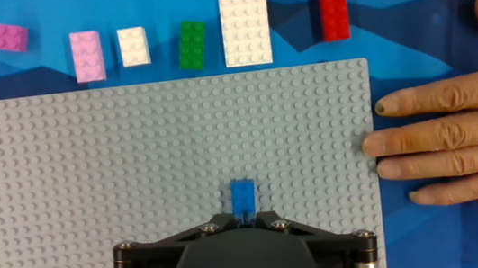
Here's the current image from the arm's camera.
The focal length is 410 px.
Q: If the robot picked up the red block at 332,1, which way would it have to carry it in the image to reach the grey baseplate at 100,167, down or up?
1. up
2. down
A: 2.
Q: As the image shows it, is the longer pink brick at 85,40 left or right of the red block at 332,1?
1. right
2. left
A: 2.
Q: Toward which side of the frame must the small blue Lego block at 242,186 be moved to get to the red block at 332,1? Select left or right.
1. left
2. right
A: 2.
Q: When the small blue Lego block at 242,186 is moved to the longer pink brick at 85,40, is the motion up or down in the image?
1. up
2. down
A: 1.
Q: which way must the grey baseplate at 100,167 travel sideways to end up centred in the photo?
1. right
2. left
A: 1.
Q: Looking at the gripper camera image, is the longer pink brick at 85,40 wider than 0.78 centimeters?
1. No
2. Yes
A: 2.
